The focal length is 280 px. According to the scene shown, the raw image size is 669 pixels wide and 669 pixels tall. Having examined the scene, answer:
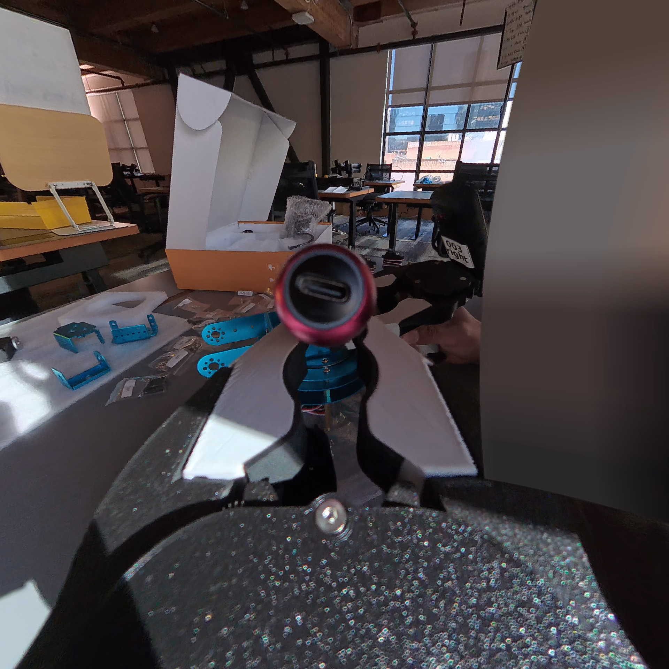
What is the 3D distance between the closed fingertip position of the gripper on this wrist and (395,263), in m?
0.59

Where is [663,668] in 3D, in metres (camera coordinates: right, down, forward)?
(0.352, 0.358, 0.301)

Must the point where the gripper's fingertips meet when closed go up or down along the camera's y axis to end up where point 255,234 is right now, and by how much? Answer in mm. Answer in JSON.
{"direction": "up", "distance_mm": 261}

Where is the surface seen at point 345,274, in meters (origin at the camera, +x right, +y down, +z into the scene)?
(0.003, -0.018, 0.082)

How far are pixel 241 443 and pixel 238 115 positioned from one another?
73.9 centimetres

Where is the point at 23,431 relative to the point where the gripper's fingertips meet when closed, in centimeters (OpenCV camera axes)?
(-31.3, 11.2, 13.0)

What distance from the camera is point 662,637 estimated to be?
314mm

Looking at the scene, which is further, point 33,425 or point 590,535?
point 590,535

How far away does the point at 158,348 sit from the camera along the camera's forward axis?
0.41m

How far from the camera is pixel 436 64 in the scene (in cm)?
477.5

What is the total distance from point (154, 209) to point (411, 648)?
4646 millimetres

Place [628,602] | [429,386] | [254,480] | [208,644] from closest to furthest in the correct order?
[208,644] < [254,480] < [429,386] < [628,602]

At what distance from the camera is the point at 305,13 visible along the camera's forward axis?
148.65 inches

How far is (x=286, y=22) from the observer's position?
453.3 cm

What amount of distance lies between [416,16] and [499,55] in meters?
3.99

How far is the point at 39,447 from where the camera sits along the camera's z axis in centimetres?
26.7

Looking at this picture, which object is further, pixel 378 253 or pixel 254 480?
pixel 378 253

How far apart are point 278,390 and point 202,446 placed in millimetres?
24

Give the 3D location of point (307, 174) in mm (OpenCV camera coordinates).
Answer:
(-211, -1230, 2162)

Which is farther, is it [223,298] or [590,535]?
[223,298]

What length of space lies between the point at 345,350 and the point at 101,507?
0.22 meters

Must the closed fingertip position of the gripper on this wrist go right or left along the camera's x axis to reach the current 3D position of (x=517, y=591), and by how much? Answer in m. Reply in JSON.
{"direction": "right", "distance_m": 0.028}

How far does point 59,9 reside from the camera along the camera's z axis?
4460 mm

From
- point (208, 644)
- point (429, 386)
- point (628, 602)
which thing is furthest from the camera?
point (628, 602)

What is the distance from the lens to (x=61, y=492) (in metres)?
0.23

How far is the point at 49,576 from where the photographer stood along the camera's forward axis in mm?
184

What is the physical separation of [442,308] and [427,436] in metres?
0.21
